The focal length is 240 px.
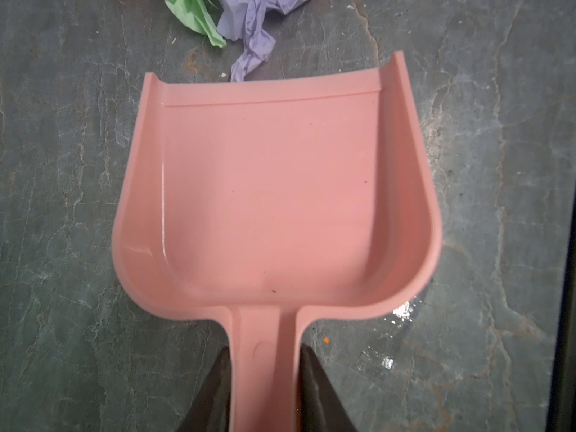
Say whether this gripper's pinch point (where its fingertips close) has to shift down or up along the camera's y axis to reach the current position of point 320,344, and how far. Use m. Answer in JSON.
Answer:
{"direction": "down", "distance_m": 0.026}

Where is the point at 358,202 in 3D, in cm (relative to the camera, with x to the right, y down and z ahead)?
(3.6, -0.6, 13.1)

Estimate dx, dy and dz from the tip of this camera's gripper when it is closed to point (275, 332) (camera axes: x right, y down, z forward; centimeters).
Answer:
(0.4, -1.2, -0.6)

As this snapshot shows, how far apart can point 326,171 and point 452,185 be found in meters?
0.093

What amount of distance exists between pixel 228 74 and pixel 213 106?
0.059 metres

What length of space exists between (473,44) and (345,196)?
0.150m

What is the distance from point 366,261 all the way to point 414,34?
0.535ft

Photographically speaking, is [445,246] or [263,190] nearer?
[263,190]

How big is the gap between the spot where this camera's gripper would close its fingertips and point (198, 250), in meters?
0.064

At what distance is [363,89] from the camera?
14.3 centimetres

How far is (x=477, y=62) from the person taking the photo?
0.179 metres

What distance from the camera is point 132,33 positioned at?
0.637 feet

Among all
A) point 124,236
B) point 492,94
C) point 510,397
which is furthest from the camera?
point 492,94

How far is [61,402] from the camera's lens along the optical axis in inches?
6.25

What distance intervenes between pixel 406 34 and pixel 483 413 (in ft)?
0.774

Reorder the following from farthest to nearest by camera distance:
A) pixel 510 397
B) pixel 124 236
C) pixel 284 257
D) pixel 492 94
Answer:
pixel 492 94
pixel 510 397
pixel 284 257
pixel 124 236

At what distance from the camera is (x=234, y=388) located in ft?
0.239

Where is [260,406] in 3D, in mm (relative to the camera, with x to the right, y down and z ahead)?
(-8, 50, 66)

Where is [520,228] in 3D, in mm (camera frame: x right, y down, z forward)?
(144, 8, 164)

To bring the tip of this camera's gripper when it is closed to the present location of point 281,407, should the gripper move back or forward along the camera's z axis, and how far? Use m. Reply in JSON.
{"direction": "back", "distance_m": 0.028}

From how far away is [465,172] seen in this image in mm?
170

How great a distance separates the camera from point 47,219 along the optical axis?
0.579 ft

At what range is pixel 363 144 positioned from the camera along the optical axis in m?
0.137

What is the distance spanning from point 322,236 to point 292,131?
0.059 m

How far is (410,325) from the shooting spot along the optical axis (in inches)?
6.26

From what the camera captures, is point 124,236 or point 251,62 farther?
point 251,62
